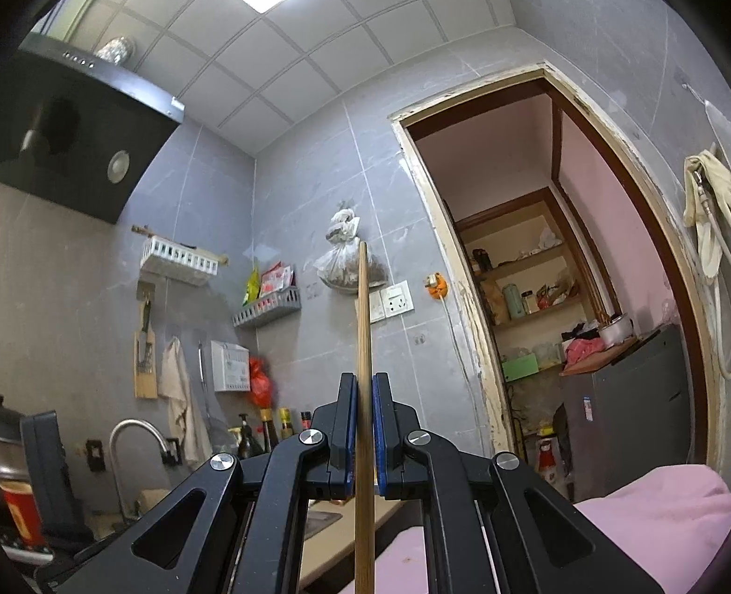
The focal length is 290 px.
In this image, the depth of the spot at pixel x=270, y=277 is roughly 97.9 centimeters.
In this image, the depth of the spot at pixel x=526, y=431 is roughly 153.5 centimeters.
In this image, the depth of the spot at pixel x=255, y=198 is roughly 128.1 centimeters.
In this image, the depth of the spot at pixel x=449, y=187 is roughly 205.0 centimeters.
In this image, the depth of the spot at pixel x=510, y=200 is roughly 187.2 centimeters.
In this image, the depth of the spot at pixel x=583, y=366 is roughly 90.3 centimeters.
